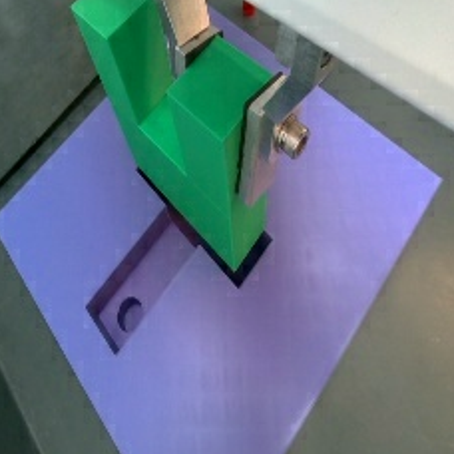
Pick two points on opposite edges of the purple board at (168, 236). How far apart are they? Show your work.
True size ≈ 23.1 cm
Opposite edges: (56, 152), (337, 362)
Size in pixels = √((337 - 56)² + (362 - 152)²) = 351 px
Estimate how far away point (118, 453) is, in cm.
22.1
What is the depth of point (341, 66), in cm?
31.3
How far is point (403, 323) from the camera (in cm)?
22.7
